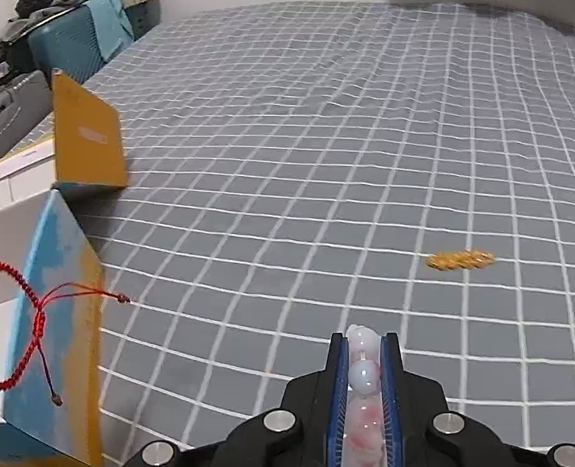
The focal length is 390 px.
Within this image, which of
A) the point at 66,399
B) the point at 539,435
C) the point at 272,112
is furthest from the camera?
the point at 272,112

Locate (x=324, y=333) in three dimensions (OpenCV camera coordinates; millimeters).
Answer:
(28, 81, 308)

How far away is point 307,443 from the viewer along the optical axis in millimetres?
71

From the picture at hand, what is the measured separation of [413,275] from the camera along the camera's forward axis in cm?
33.8

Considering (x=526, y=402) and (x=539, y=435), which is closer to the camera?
(x=539, y=435)

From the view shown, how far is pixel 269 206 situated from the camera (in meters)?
0.452

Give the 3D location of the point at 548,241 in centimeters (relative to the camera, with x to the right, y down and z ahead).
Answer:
(26.5, 0.6, 33.6)

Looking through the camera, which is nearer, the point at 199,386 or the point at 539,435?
the point at 539,435

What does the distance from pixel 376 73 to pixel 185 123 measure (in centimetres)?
38.3

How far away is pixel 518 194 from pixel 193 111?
1.926 feet

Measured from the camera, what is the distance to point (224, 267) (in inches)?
15.23

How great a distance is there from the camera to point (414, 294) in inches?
12.68

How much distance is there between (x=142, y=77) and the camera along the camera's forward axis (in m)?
0.937

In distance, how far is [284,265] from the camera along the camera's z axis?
374 millimetres

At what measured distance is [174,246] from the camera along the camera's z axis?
42.4cm

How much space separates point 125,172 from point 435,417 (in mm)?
572

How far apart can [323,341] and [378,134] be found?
0.356 meters
